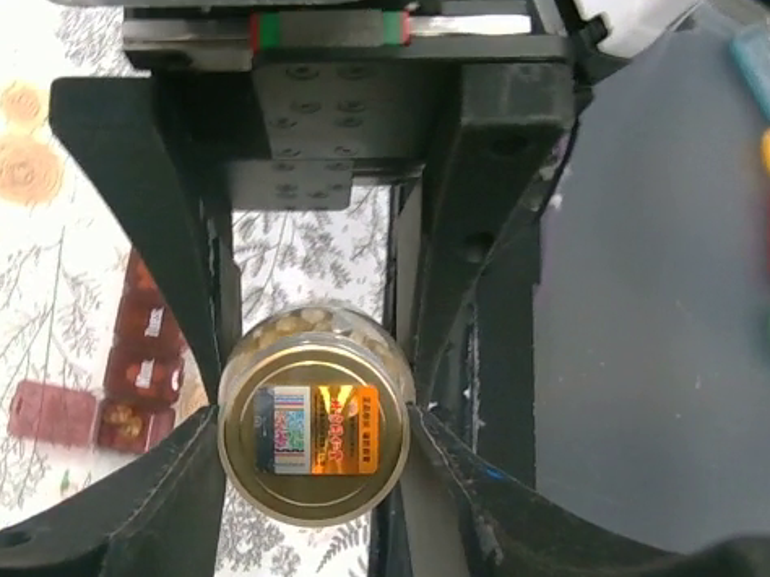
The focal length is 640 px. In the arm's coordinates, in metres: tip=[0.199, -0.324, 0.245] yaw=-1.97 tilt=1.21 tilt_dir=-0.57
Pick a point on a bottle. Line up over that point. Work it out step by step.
Bottle: pixel (315, 384)
Spot straight below the gripper: (312, 419)
Offset right in the image ≈ -0.006 m
Offset up in the image ≈ 0.004 m
Image right, in the arm's axes = (cos(yaw), sin(yaw)) = (cos(-1.97), sin(-1.97)) = (-0.389, -0.921)
Image up, in the arm's axes = (-sin(yaw), cos(yaw)) = (0.921, -0.389)
Move = offset right × image right + offset up × image up = -0.006 × (-0.389, -0.921) + 0.004 × (0.921, -0.389) = (0.006, 0.004) m
Goal = tip + move = (0.199, -0.324) + (0.006, 0.004) = (0.205, -0.320) m
Length of the move = √(0.006² + 0.004²) = 0.007 m
Lined up before moving (within 0.02 m)? 0.007 < 0.02, so yes
